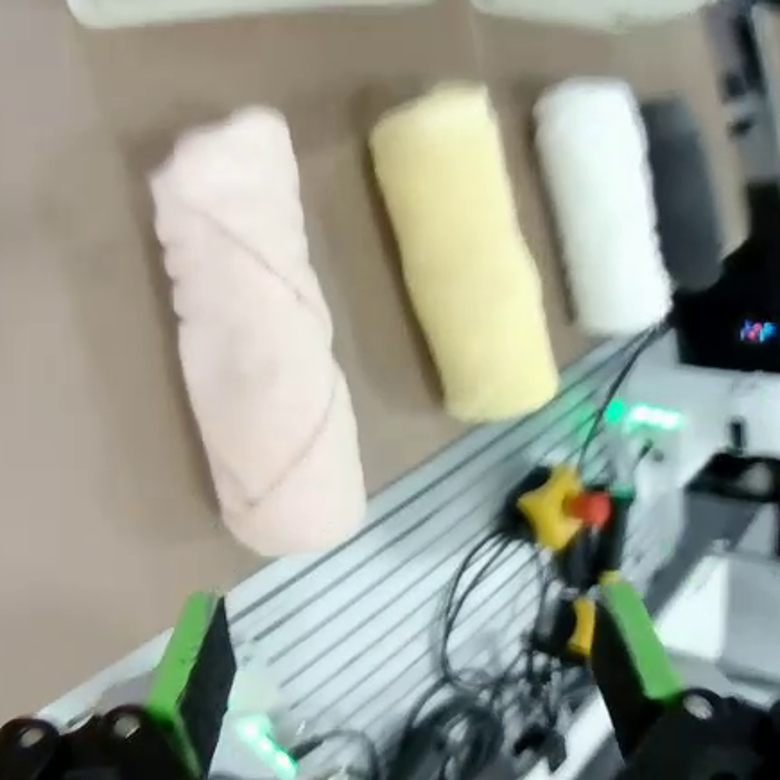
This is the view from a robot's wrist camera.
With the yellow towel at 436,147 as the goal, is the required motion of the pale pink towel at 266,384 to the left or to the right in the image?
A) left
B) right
B)
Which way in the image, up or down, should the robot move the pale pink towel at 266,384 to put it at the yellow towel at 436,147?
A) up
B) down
A)
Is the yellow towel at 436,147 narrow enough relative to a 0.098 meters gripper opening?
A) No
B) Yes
B)
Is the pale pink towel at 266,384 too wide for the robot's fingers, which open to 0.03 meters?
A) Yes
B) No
A)
